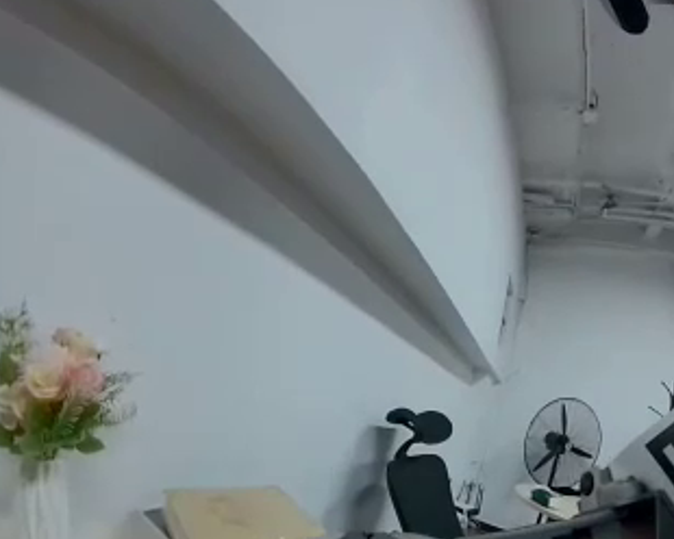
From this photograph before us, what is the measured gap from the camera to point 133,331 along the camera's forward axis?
0.451 metres

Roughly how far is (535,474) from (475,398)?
2.811 ft

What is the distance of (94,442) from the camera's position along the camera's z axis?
0.318 m

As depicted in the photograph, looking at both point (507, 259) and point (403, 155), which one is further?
point (507, 259)

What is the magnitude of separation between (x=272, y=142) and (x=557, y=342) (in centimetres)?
323.0

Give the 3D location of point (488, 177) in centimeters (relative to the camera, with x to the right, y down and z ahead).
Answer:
(72.1, -48.3, 157.0)

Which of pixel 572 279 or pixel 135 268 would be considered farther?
pixel 572 279

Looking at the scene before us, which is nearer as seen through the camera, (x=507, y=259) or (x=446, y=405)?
(x=446, y=405)

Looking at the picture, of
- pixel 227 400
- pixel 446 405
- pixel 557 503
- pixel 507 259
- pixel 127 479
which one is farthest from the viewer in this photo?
pixel 507 259

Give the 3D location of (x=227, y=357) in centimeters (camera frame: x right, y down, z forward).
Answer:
(-20.7, 15.6, 58.7)

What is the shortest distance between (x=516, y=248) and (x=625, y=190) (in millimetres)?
1108

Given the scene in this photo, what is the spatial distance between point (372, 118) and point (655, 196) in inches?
121.37

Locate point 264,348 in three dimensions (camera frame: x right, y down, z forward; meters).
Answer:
(-0.153, 0.158, 0.662)

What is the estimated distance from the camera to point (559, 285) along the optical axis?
301.6cm

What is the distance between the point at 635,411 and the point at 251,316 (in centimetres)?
337.0

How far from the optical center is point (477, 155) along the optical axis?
4.527 ft

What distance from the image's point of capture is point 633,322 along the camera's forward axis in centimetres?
246.5

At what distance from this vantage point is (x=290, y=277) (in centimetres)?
72.7

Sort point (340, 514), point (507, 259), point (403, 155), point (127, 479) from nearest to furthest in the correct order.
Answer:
point (127, 479) < point (403, 155) < point (340, 514) < point (507, 259)

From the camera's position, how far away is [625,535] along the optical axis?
3.86 inches

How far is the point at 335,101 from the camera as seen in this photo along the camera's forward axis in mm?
562

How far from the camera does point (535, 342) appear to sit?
2.871 metres

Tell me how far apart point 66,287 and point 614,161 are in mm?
3254
